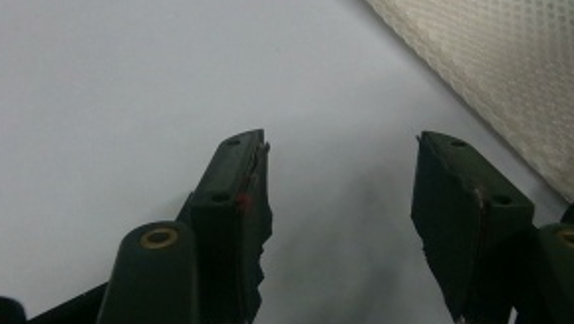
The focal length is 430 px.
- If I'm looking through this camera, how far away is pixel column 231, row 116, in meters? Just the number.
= 0.147
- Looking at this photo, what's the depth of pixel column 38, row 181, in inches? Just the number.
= 5.3
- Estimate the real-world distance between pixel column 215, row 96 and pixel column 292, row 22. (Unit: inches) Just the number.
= 1.8
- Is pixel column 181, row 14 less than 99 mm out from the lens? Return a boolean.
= False
